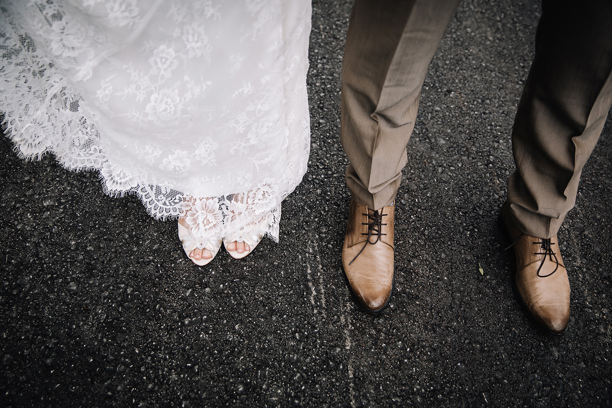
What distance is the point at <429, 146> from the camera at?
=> 98.4cm or so.
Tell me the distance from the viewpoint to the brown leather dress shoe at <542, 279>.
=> That's 76.9cm.
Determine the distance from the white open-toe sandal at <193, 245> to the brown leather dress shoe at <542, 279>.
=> That's roughly 68.3cm.
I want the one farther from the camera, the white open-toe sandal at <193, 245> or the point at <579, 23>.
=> That's the white open-toe sandal at <193, 245>.
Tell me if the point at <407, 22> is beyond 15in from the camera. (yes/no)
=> yes
